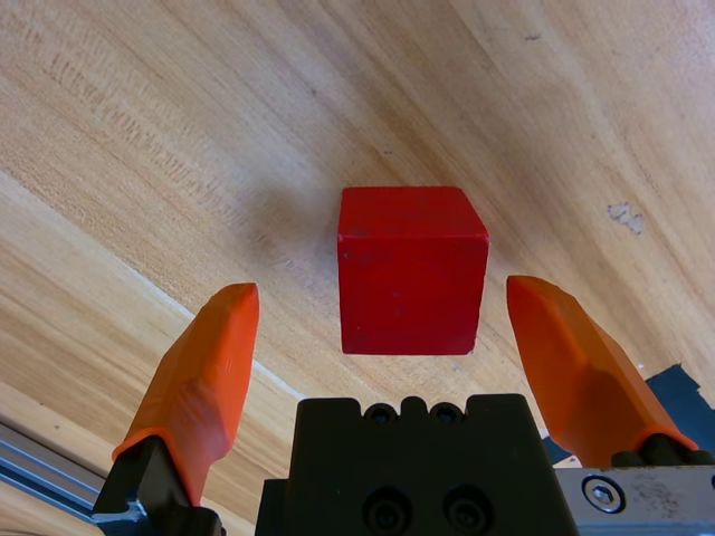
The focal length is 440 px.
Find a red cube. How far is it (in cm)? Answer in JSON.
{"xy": [412, 269], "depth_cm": 11.7}
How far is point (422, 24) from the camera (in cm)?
12.6
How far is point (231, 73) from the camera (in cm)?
13.2
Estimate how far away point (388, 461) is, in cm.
6.9
